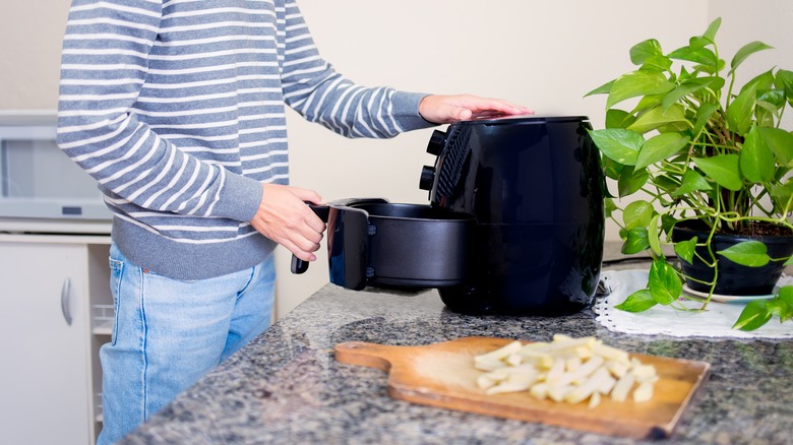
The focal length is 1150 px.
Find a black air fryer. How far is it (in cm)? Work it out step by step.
Position in the image: (484, 223)
Endpoints: (292, 265), (603, 192)
Size in pixels = sqrt((603 - 292)^2 + (265 - 192)^2) = 319 px
Real size: about 46.5 cm
Distance from the camera = focal length * real size / size in pixels = 1150 * 46.5 / 319 = 167.6 cm
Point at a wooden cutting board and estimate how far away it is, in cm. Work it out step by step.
Position in the image: (464, 395)
Endpoints: (336, 359), (683, 410)
Size in pixels = sqrt((683 - 336)^2 + (410 - 359)^2) = 351 px
Real size: about 42.1 cm
Distance from the camera = focal length * real size / size in pixels = 1150 * 42.1 / 351 = 137.9 cm
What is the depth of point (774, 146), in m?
1.613
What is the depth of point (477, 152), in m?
1.679
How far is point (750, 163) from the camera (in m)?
1.621
